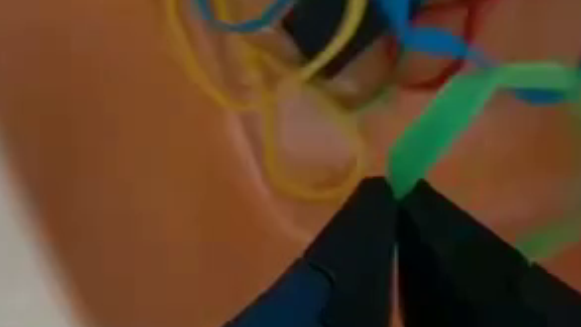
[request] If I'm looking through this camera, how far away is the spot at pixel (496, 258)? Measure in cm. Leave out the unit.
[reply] 7
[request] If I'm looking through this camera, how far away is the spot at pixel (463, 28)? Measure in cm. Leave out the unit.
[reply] 15
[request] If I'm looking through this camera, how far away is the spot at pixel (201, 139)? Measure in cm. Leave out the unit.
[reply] 17
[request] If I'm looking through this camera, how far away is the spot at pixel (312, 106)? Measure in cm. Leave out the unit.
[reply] 17
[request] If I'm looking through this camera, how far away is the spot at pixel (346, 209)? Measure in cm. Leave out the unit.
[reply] 9
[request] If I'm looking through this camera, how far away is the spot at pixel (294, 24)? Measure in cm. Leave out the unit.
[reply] 16
